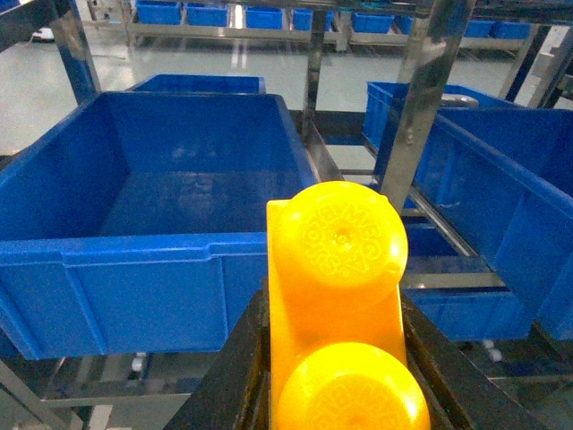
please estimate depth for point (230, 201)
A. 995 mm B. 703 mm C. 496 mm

B. 703 mm

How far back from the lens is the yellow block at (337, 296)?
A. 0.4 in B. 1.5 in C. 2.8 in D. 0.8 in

C. 2.8 in

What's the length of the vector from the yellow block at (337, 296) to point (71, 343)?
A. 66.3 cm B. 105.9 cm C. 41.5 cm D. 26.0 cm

C. 41.5 cm

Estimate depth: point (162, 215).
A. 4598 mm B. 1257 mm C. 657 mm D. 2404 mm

C. 657 mm

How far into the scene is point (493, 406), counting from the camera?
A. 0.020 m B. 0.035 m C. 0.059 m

C. 0.059 m

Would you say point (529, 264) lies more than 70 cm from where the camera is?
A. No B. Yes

A. No

